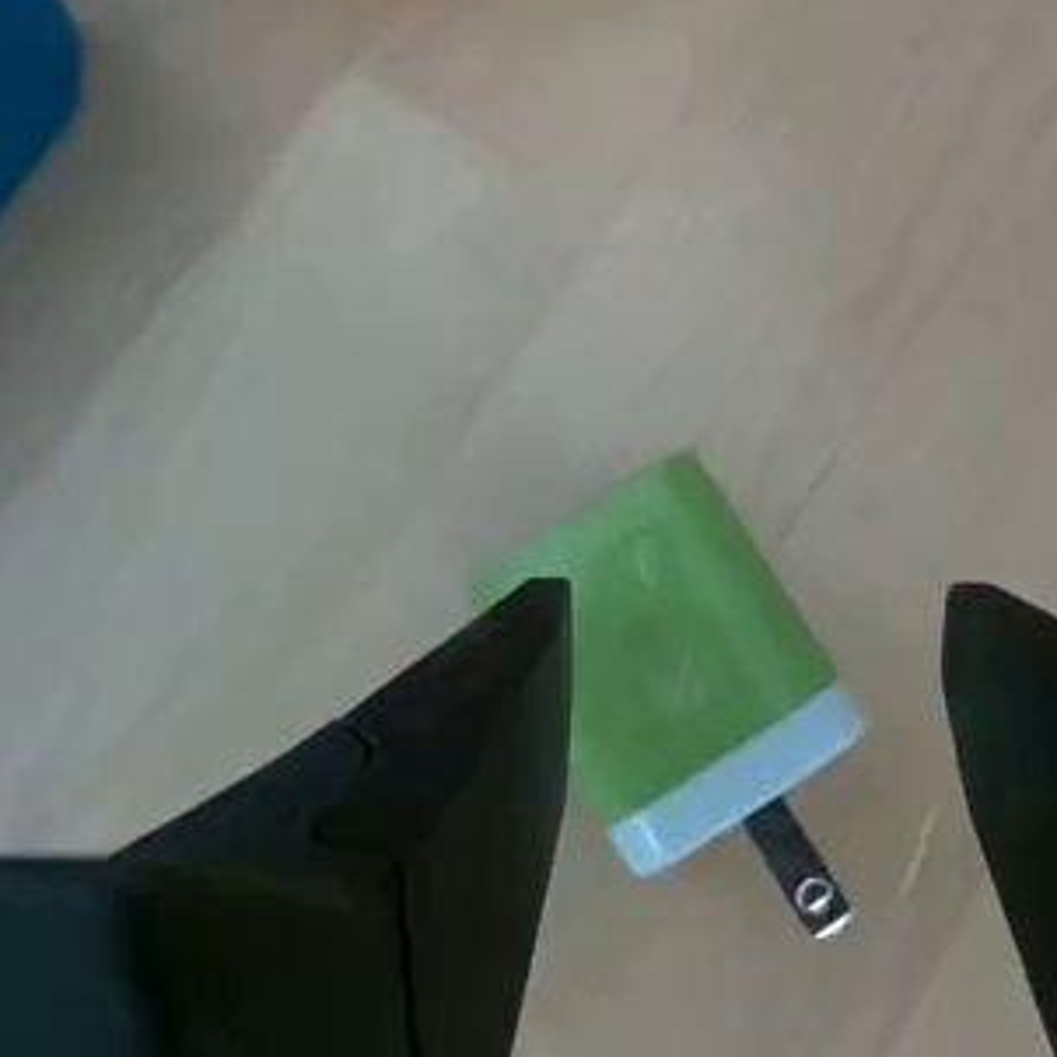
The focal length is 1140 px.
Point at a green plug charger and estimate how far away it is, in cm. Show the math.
Position in the image: (719, 719)
Opposite edges: (586, 793), (821, 652)
Apparent size = √((821 − 586)² + (793 − 652)²) = 274 px
Physical size ≈ 3.0 cm
Depth = focal length × physical size ÷ apparent size = 1140 × 3.0 ÷ 274 = 12.5 cm
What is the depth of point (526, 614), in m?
0.095
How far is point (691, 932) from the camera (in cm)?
14.9
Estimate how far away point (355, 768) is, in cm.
6.7
